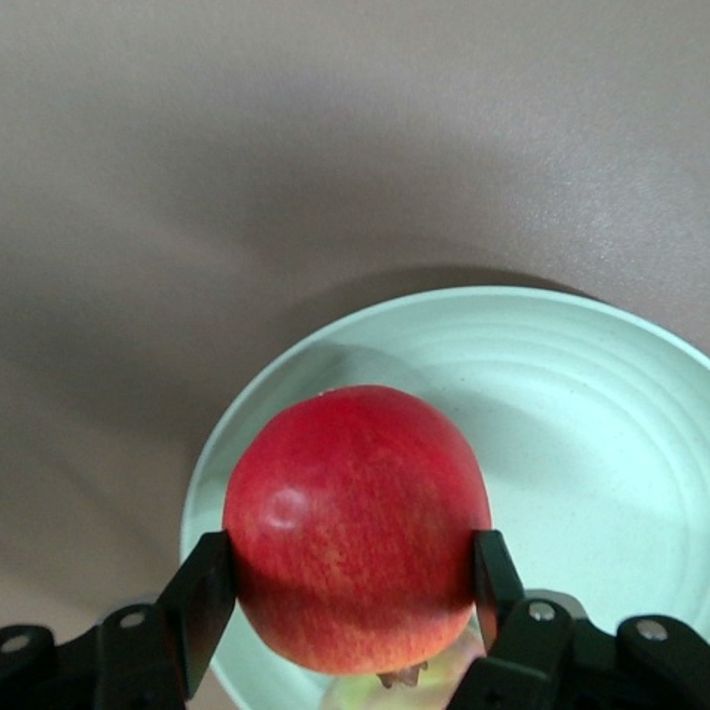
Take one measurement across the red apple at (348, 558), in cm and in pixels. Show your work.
Physical span: about 7.3 cm
Edges: (324, 674), (384, 386)
Span in the image = sqrt((384 - 324)^2 + (674 - 386)^2) = 294 px
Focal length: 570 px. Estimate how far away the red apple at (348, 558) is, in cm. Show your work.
Depth = focal length * physical span / span in the image = 570 * 7.3 / 294 = 14.2 cm
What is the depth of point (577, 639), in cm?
10.5
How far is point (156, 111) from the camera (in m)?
0.20
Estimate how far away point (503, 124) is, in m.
0.18
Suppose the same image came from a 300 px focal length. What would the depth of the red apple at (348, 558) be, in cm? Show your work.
Depth = focal length * physical span / span in the image = 300 * 7.3 / 294 = 7.4 cm
